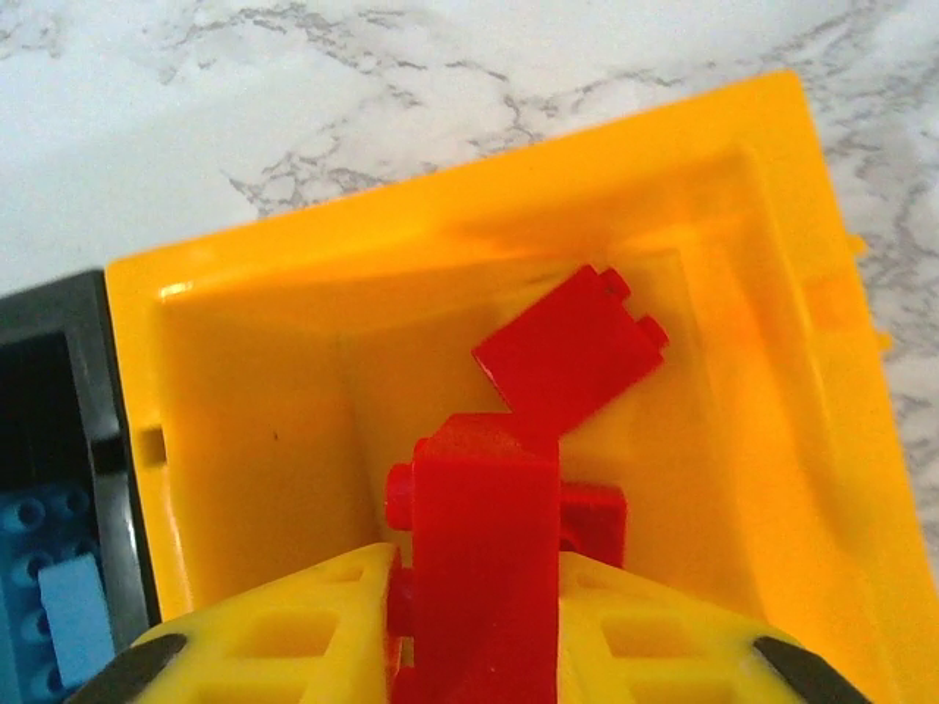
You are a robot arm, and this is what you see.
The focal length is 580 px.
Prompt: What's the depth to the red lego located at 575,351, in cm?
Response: 14.6cm

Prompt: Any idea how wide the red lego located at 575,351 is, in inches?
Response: 1.5in

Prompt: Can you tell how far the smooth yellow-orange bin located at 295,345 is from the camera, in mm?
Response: 144mm

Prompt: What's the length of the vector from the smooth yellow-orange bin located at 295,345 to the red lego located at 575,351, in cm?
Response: 7.0cm

